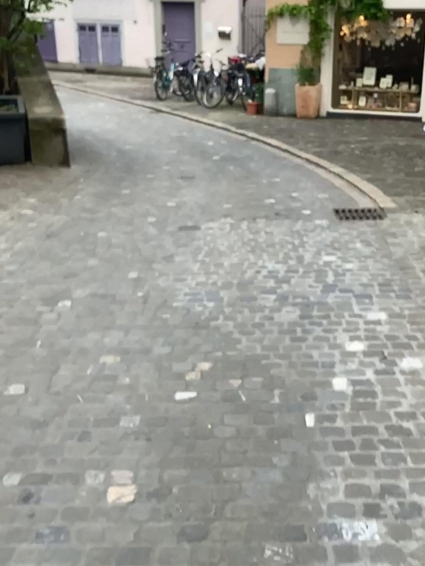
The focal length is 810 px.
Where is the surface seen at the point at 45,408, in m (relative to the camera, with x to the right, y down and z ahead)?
(-0.68, 0.51, 3.33)

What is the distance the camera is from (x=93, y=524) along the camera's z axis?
2.56 meters

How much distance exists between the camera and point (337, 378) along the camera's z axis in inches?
138

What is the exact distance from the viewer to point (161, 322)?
13.8ft

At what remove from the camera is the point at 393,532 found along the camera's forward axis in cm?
246

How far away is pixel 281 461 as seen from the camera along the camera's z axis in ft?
9.44

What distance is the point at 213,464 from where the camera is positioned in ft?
9.43

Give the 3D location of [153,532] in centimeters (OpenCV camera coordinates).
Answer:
(-18, 76, 251)

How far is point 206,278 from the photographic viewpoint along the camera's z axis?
4.85m

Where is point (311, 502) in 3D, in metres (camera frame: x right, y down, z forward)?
(0.32, 0.71, 2.63)

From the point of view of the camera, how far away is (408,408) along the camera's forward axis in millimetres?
3205

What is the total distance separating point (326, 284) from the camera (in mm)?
4681
